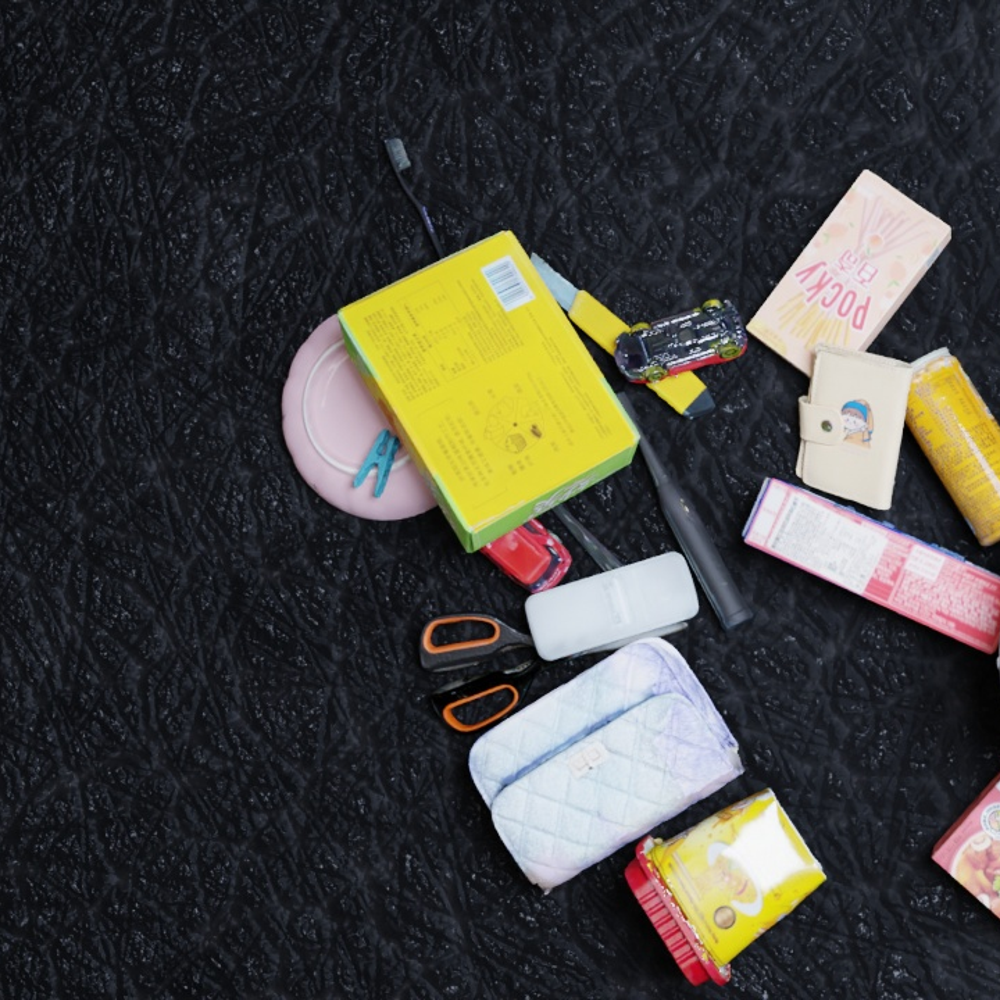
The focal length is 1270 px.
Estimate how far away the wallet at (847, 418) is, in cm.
97.4
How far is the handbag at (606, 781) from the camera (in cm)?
100.1
